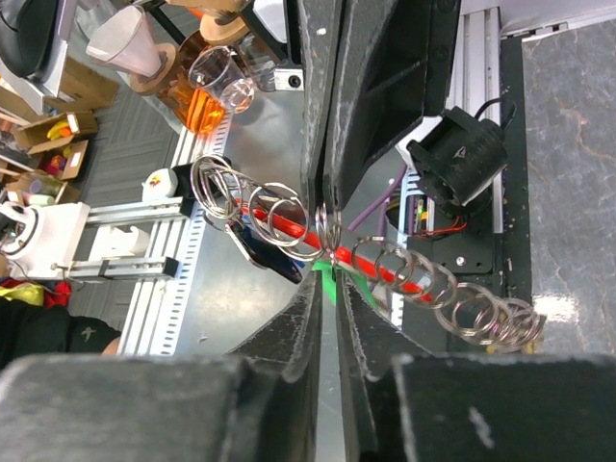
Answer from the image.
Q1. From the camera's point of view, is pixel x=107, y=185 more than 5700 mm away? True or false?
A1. False

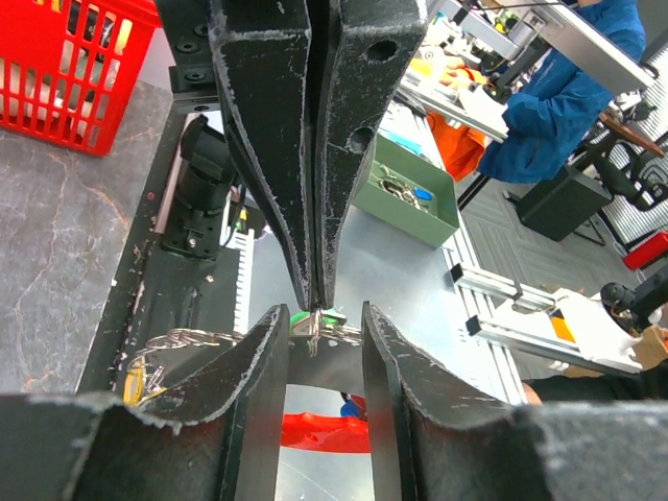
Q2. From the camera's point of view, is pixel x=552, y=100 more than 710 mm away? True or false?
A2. True

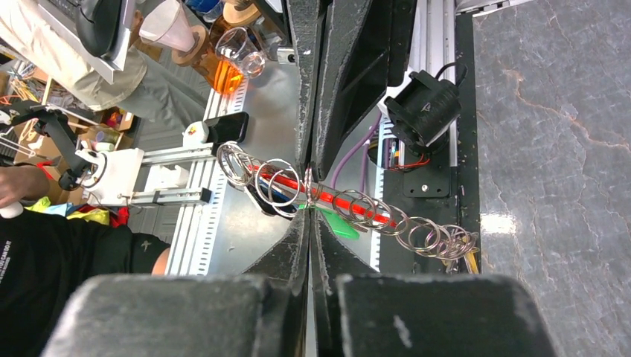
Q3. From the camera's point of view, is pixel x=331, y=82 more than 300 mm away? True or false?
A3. False

